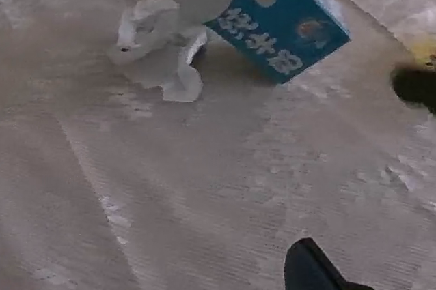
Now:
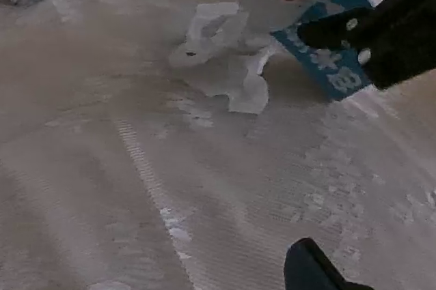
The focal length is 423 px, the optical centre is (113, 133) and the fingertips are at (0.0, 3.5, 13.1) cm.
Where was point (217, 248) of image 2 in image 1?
[156, 232]
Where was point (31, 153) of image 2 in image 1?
out of view
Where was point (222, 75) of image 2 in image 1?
[164, 67]
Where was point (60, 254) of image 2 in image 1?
[7, 243]
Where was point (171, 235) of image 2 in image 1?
[111, 222]
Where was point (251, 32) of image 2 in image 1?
[184, 24]
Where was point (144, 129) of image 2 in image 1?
[86, 124]
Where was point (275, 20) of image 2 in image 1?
[205, 10]
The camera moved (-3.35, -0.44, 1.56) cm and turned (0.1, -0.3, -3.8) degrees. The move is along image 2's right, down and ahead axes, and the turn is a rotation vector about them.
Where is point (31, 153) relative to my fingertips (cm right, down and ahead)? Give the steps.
In image 1: out of view, so can't triangulate
Estimated depth ≈ 23.8 cm
Right of the camera = (x - centre x) * depth / focal length = (31 - 113) * 23.8 / 423 = -4.6 cm
Down from the camera = (y - centre y) * depth / focal length = (153 - 133) * 23.8 / 423 = 1.1 cm
Offset = (right, down, depth) - fingertips = (-4.6, 1.1, 23.8) - (0.0, 3.5, 13.1) = (-4.6, -2.4, 10.7) cm
Is that point where the fingertips would close? no
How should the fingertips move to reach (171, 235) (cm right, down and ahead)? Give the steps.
In image 1: (111, 222)
Lens distortion: small
Without the rotation = (111, 222) rotated by (-0.1, 0.3, 3.8) degrees = (107, 223)
Disparity in x = 107 - 171 = -64 px
Pixels from centre = 107 - 113 = -6 px
Depth = (focal length * move right - pixels from centre * move ahead) / disparity = (423 * (-3.35) - (-6) * 1.56) / (-64) = (-1417.05 - (-9.36)) / (-64) = -1407.69 / (-64) = 22.0 cm
Right of the camera ≈ 3.1 cm
Down from the camera ≈ 5.5 cm
Offset = (right, down, depth) - fingertips = (3.1, 5.5, 22.0) - (0.0, 3.5, 13.1) = (3.1, 2.0, 8.9) cm
Is that point where the fingertips would close? no
